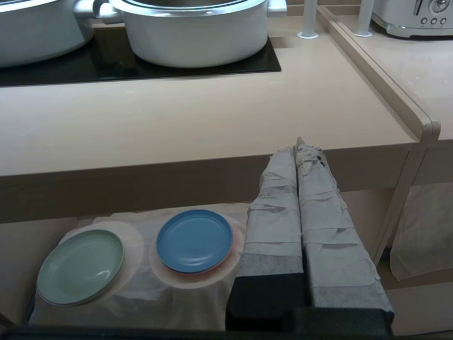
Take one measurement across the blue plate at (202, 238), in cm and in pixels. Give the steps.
Real size ~ 18.8 cm
Edges: (157, 250), (231, 232)
Size in the image = sqrt((231 - 157)**2 + (250 - 232)**2) = 76 px
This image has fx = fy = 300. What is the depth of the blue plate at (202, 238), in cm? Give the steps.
Distance = focal length * real size / size in the image = 300 * 18.8 / 76 = 74.2 cm
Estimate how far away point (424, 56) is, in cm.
67.8
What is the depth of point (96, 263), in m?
0.73
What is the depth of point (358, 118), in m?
0.48
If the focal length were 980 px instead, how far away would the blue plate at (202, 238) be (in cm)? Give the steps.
Distance = focal length * real size / size in the image = 980 * 18.8 / 76 = 242.4 cm
